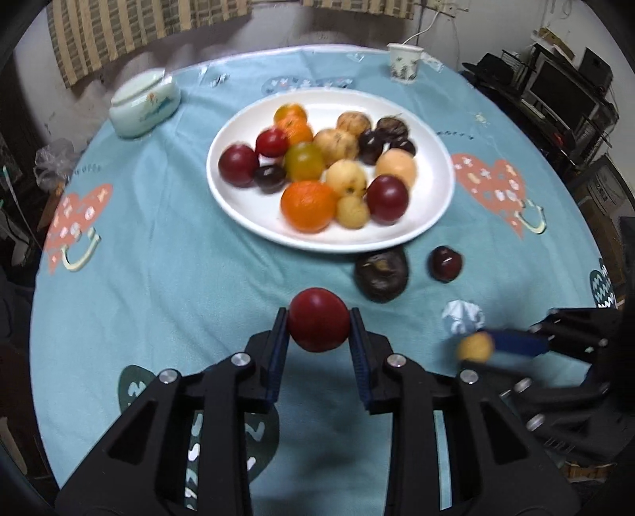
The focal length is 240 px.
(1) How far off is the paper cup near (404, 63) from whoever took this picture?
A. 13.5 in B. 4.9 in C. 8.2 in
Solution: A. 13.5 in
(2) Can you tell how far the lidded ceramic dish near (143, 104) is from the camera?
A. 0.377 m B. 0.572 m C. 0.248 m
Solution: C. 0.248 m
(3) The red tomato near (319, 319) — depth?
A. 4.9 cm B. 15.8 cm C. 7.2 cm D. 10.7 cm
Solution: D. 10.7 cm
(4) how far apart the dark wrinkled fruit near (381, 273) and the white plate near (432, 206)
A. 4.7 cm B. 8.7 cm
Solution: B. 8.7 cm
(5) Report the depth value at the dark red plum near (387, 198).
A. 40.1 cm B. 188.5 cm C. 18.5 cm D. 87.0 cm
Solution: C. 18.5 cm
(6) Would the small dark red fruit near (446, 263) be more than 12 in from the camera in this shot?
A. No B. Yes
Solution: A. No
